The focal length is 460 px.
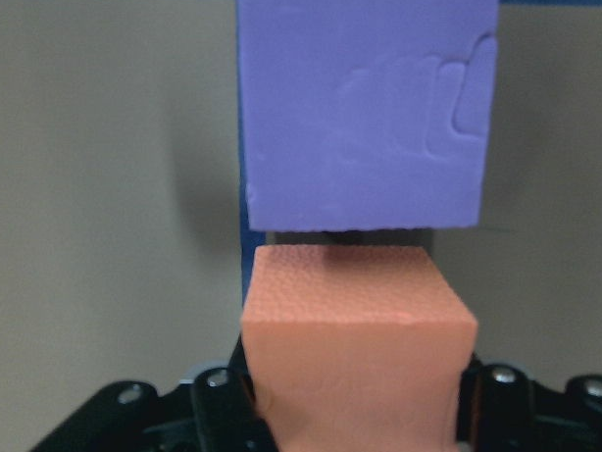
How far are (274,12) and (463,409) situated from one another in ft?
0.30

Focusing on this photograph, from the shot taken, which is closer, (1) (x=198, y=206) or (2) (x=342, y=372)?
(2) (x=342, y=372)

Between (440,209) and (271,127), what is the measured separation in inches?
1.83

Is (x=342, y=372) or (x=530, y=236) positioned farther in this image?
(x=530, y=236)

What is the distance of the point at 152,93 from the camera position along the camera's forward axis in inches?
6.62

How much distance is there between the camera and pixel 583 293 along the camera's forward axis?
18.5 centimetres

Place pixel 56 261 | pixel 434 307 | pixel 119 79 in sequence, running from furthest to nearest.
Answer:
pixel 56 261 > pixel 119 79 > pixel 434 307

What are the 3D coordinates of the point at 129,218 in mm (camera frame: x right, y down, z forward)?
(-67, -3, 182)

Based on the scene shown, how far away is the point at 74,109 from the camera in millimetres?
170

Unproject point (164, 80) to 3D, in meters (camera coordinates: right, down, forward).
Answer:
(-0.049, -0.053, 0.167)

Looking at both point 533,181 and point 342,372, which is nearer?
point 342,372

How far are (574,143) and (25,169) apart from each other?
0.21 m

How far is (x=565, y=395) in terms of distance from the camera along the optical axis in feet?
0.32

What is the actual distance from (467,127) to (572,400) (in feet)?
0.21

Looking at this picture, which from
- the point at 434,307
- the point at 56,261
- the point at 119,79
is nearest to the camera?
the point at 434,307

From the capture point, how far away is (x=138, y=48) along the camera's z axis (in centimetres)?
16.4

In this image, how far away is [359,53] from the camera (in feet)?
0.34

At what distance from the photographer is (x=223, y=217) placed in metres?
0.18

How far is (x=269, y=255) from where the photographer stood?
0.485ft

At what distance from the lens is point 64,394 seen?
0.20 m

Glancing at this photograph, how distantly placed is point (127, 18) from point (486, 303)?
6.87 inches

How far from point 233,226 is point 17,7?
4.24 inches

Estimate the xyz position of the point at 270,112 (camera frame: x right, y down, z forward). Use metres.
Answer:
(-0.007, -0.027, 0.110)
